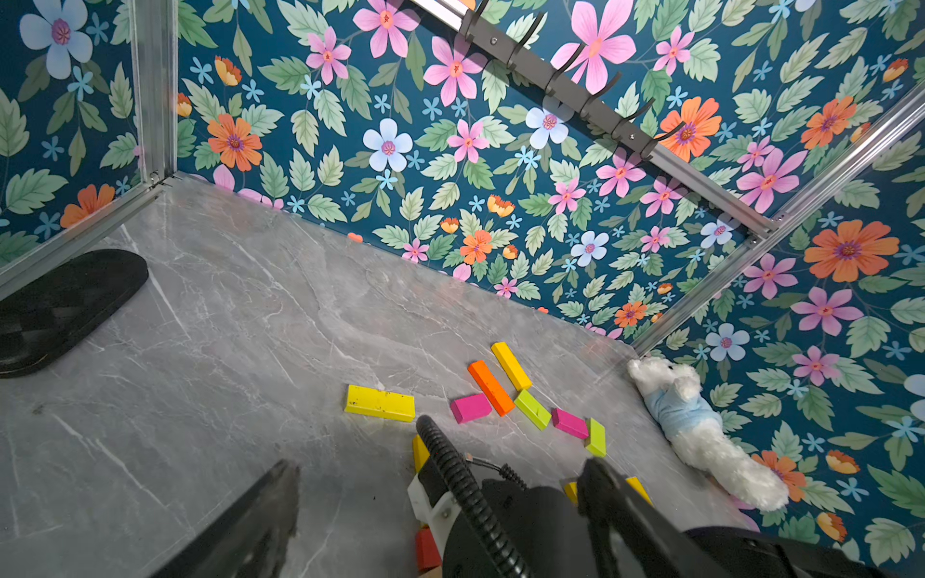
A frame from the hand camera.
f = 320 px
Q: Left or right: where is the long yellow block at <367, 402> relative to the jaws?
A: The long yellow block at <367, 402>? left.
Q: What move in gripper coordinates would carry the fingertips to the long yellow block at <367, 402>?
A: Move the gripper 3.9 inches left, 8.1 inches down and 9.3 inches forward.
